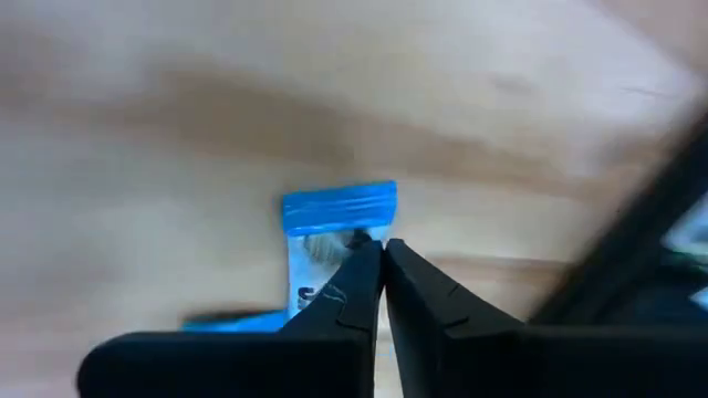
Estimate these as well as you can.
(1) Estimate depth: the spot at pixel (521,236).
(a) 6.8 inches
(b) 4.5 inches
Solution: (a) 6.8 inches
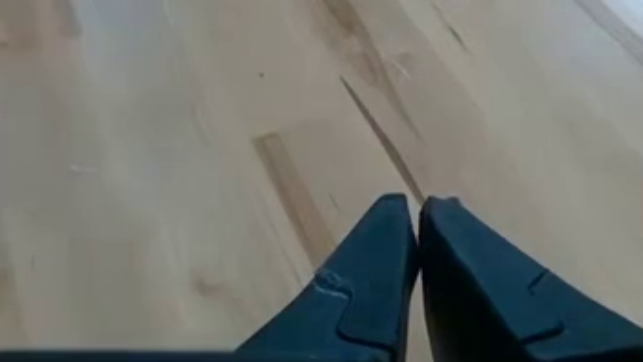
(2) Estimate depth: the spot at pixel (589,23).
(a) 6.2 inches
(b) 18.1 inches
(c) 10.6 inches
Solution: (c) 10.6 inches
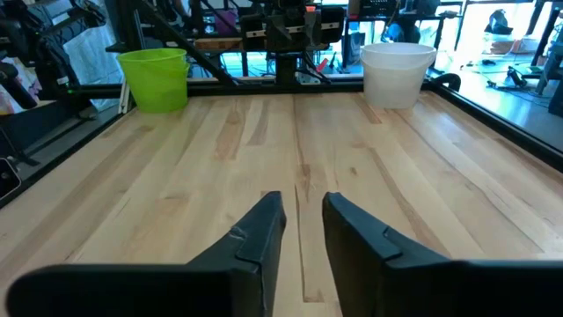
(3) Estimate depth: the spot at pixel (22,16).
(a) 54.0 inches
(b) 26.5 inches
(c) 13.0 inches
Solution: (b) 26.5 inches
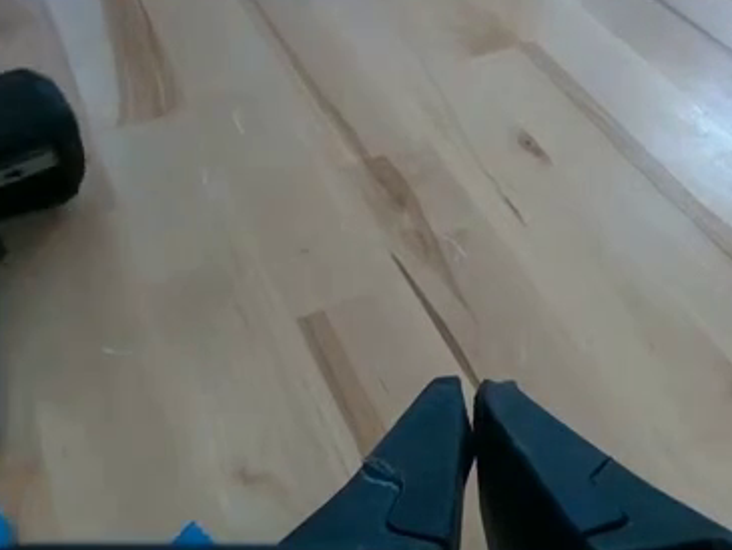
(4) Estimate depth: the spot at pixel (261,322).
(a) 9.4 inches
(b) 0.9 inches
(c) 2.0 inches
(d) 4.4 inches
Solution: (a) 9.4 inches
